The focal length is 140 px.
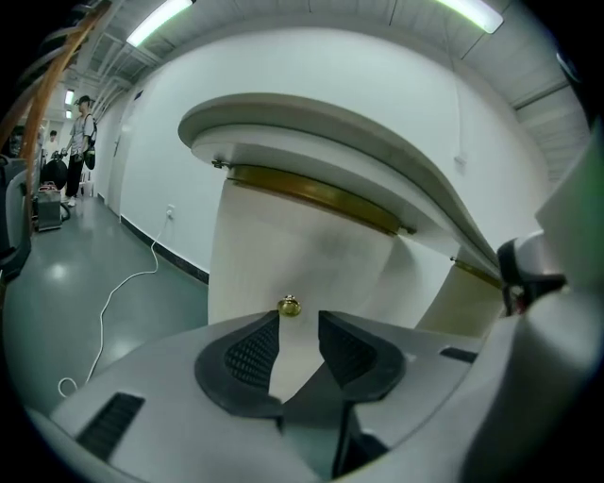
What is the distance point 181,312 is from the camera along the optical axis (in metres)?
0.648

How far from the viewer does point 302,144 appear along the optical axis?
7.7 cm

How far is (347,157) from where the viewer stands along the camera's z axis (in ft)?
0.255

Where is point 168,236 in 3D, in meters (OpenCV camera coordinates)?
(-1.088, -0.038, 0.918)

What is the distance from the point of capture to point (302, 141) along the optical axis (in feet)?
0.252

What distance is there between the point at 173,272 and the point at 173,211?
47.2cm

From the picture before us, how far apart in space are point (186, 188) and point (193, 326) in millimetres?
911

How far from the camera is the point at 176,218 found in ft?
2.858

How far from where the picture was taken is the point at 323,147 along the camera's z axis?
77mm

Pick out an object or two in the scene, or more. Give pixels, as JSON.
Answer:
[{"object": "knob", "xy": [289, 305]}]

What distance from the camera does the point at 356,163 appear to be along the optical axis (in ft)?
0.258

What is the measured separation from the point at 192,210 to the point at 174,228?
266 millimetres

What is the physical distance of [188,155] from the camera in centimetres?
77.8

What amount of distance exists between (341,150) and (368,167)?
20 millimetres

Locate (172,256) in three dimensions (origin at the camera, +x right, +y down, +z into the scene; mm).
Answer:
(-1066, 126, 938)

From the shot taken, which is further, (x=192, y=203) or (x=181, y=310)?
(x=192, y=203)

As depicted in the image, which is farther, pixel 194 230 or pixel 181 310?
pixel 194 230
